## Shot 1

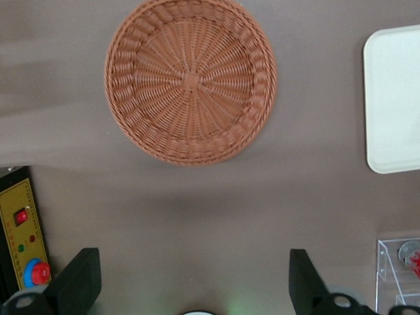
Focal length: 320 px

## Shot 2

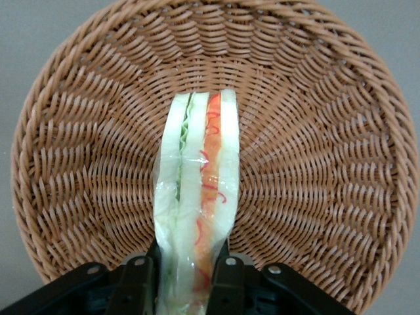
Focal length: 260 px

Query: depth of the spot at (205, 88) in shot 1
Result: About 58.8 centimetres.
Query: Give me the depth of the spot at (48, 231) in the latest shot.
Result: Close to 19.9 centimetres.
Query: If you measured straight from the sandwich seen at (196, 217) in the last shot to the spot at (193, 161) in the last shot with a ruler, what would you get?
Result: Just about 3.3 centimetres.
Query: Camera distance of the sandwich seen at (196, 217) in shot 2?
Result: About 13.7 centimetres.
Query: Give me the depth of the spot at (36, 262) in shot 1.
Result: 64.9 centimetres.
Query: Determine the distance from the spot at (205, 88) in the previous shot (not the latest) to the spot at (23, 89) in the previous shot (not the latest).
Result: My estimate is 34.9 centimetres.
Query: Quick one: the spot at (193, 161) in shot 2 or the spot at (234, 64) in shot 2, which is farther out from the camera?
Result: The spot at (234, 64) in shot 2, I'd say.
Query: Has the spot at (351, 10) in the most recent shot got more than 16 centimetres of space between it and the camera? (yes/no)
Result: yes
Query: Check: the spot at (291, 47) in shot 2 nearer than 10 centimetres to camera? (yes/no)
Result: no
